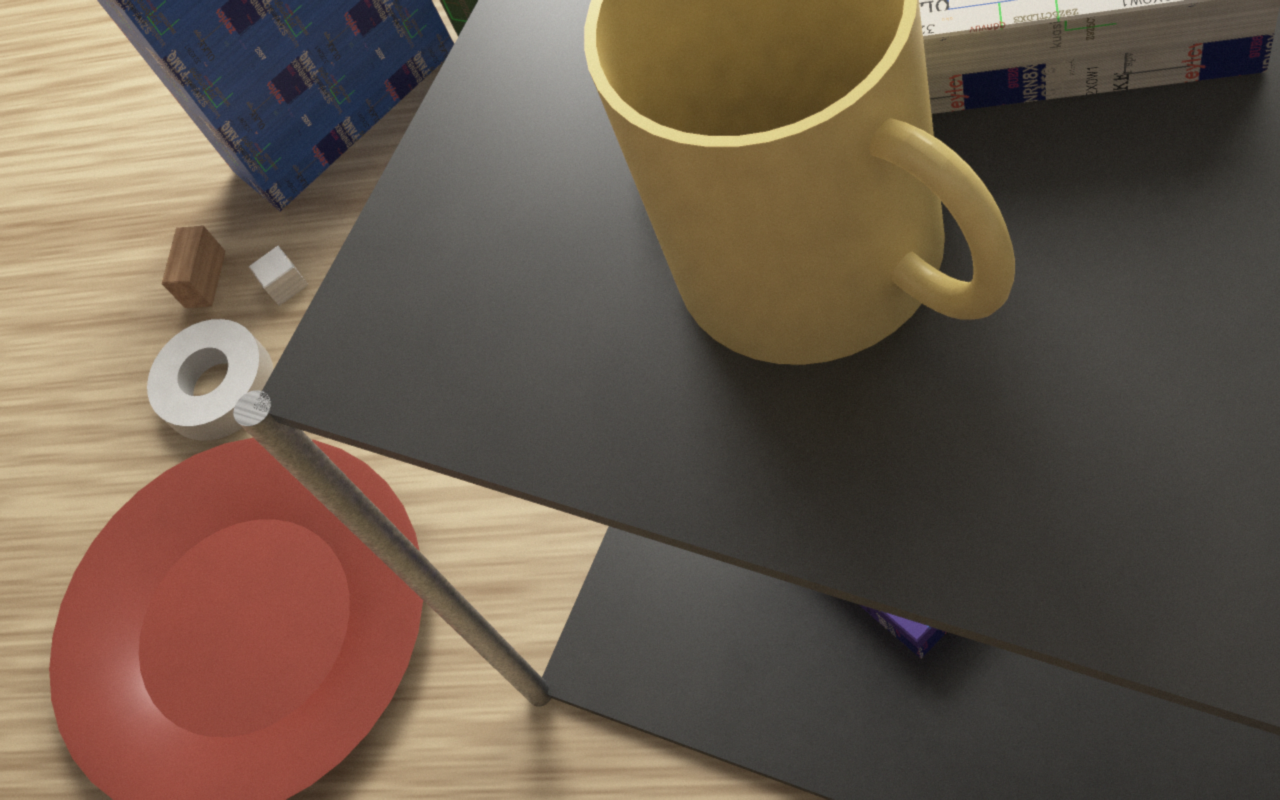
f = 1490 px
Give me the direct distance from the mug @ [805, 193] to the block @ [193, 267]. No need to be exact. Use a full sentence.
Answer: The direct distance between the mug @ [805, 193] and the block @ [193, 267] works out to 61 cm.
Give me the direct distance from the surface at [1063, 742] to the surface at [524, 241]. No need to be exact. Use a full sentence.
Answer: The direct distance between the surface at [1063, 742] and the surface at [524, 241] works out to 35 cm.
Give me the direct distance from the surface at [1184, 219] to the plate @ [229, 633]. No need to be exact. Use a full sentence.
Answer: The direct distance between the surface at [1184, 219] and the plate @ [229, 633] works out to 55 cm.
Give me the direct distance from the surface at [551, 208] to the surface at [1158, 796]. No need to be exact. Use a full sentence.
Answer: The direct distance between the surface at [551, 208] and the surface at [1158, 796] works out to 38 cm.
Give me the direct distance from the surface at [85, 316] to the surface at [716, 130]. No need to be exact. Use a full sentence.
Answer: The direct distance between the surface at [85, 316] and the surface at [716, 130] works out to 60 cm.
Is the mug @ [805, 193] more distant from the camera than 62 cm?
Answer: No
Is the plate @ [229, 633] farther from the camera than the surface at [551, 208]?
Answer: Yes
